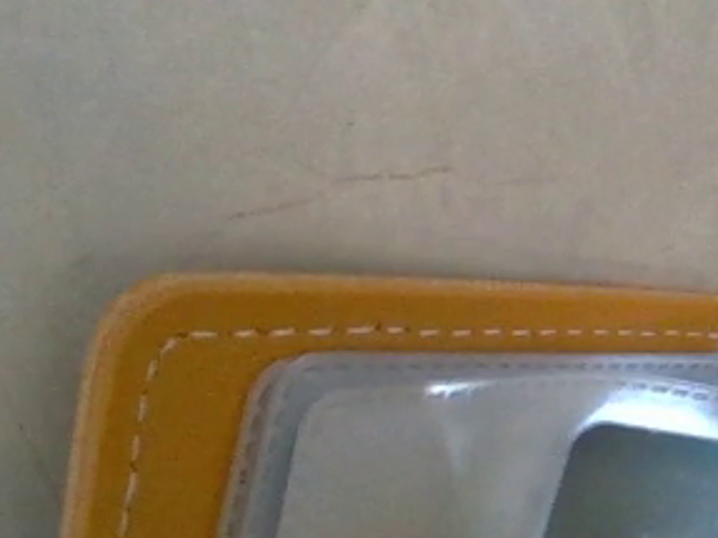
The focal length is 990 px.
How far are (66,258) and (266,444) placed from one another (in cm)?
1.8

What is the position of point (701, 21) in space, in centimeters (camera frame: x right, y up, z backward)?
(2.8, 2.0, -7.9)

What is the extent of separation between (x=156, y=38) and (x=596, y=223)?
0.129 ft

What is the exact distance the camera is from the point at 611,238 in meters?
0.08

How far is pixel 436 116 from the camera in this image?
0.07m

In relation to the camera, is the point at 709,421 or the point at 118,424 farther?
the point at 709,421

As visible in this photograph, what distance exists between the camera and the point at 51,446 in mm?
70

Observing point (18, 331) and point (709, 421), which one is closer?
point (18, 331)

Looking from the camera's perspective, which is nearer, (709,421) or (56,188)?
(56,188)

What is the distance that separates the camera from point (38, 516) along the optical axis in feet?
0.23

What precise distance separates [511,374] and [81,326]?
32 mm

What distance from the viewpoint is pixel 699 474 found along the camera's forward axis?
8.5cm

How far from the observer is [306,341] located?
0.07 meters

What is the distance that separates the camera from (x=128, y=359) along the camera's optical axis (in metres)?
0.06

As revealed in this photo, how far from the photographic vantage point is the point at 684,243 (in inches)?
3.46

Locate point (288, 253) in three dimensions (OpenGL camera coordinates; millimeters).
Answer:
(-5, 1, -72)

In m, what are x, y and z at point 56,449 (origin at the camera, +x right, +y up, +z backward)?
(-0.021, -0.013, -0.070)

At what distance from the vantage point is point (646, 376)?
8.5 cm

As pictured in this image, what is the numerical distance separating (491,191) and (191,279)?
25 mm

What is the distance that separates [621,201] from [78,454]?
47 millimetres
